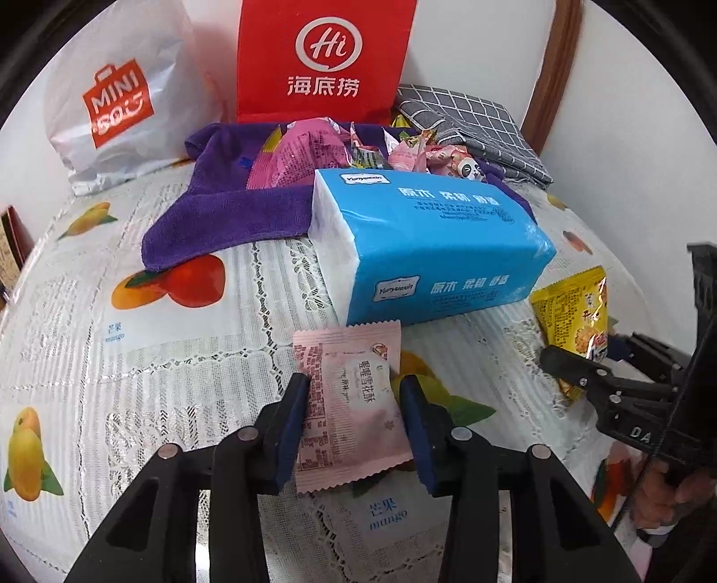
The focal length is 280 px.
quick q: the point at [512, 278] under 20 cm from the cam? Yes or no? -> Yes
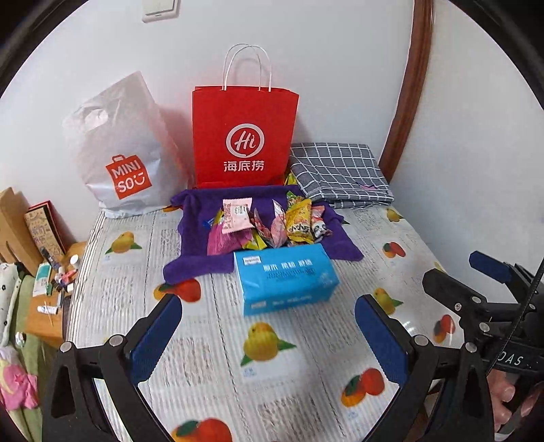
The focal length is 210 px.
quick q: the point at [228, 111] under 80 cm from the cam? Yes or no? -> Yes
